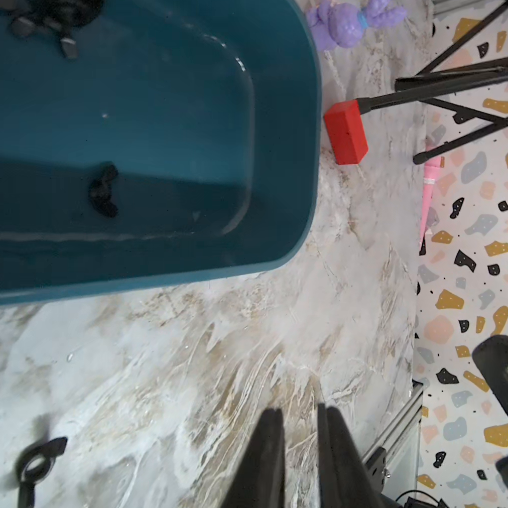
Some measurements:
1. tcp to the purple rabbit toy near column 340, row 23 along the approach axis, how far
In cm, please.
28 cm
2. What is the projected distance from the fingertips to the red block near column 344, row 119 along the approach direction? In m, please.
0.29 m
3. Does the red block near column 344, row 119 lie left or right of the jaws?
Right
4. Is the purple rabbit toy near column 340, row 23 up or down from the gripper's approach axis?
Up
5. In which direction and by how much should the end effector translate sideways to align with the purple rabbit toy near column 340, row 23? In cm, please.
Right by 3 cm
